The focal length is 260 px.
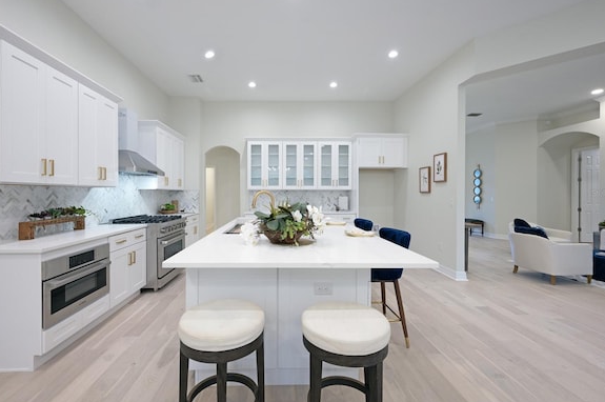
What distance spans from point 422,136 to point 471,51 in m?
1.56

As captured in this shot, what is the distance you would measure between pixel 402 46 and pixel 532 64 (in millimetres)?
1575

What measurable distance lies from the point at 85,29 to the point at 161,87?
6.29 feet

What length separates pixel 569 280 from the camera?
163 inches

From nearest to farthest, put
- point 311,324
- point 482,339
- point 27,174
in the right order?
point 311,324
point 27,174
point 482,339

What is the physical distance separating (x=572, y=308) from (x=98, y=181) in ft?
17.9

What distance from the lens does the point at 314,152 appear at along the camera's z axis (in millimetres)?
5460

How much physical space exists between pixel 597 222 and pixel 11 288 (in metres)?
10.2

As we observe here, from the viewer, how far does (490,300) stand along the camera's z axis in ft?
10.9

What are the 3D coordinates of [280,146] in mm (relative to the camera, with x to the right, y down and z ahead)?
(-465, -1126, 5406)

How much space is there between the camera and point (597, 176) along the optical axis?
21.8 ft

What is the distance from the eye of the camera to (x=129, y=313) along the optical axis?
9.33ft

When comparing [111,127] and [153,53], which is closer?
[111,127]

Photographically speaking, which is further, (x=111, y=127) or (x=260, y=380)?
(x=111, y=127)

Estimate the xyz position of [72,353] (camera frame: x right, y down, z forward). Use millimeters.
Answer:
(-1879, 1234, 2121)

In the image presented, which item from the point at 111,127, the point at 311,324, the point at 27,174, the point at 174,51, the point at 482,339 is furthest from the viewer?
the point at 174,51

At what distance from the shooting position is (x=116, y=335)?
240cm

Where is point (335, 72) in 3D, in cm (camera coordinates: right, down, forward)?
(54, -217, 440)

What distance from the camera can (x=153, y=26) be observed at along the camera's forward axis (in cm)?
310

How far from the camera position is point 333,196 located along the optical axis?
5850 millimetres

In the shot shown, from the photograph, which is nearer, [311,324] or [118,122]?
[311,324]

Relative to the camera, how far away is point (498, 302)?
10.8 feet

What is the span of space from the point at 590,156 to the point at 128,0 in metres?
9.88
